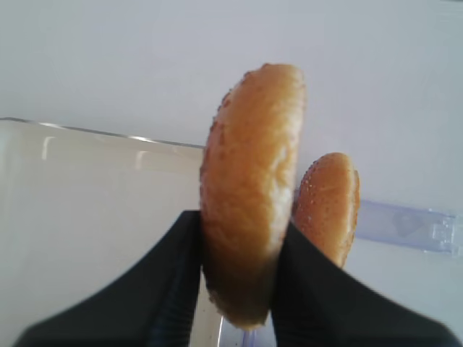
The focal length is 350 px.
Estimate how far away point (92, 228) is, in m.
0.34
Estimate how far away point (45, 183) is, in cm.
34.1
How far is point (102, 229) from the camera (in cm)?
33.5
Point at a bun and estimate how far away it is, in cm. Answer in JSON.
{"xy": [248, 168], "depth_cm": 8.7}
